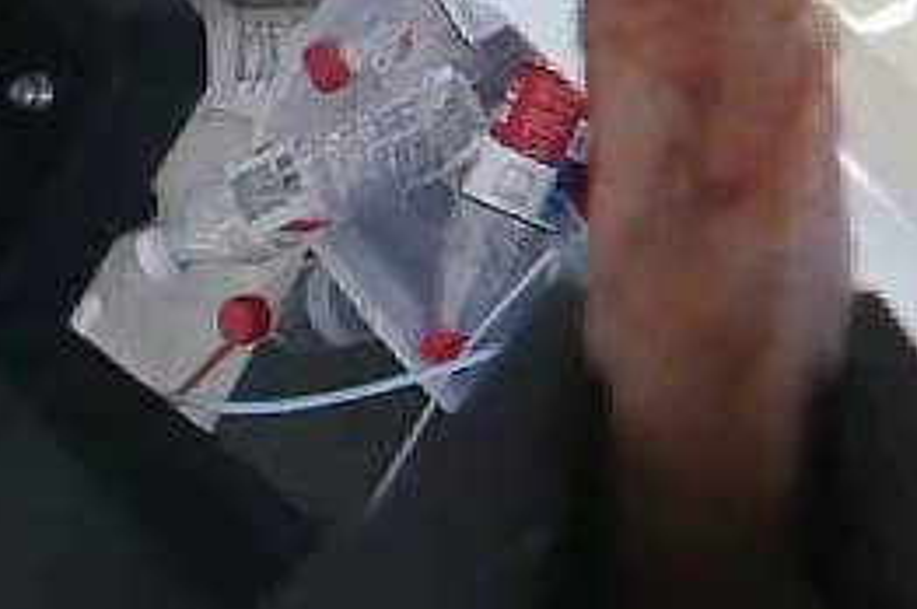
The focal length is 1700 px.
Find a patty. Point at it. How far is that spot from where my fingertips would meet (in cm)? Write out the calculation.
Where the fingertips would meet: pixel (707, 524), depth ≈ 11.9 cm
Patty: pixel (708, 106), depth ≈ 10.2 cm
Forward = object depth − fingertip depth = 10.2 − 11.9 = -1.7 cm
Right of the fingertips ≈ 0.0 cm
Down from the fingertips ≈ -3.0 cm
Distance = √(forward² + right² + down²) = √((-1.7)² + 0.0² + (-3.0)²) = 3.4 cm
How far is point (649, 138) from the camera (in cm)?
10.3
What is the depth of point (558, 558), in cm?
8.5
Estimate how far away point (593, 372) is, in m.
0.10
